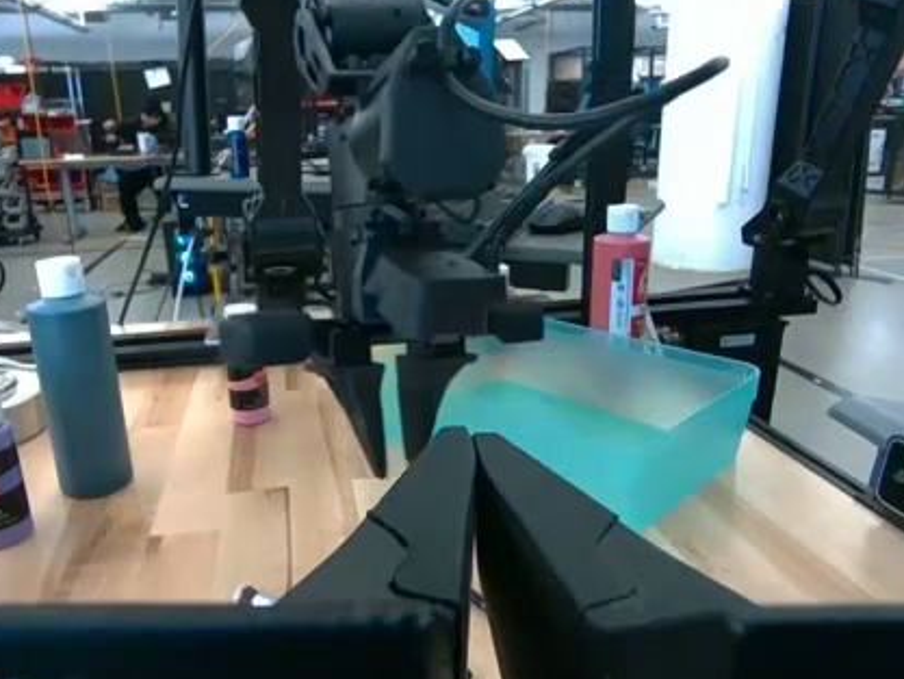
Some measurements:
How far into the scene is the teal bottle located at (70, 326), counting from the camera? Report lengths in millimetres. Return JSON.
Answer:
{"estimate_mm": 457}
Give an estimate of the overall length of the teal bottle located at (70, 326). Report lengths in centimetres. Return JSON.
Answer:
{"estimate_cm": 17.0}
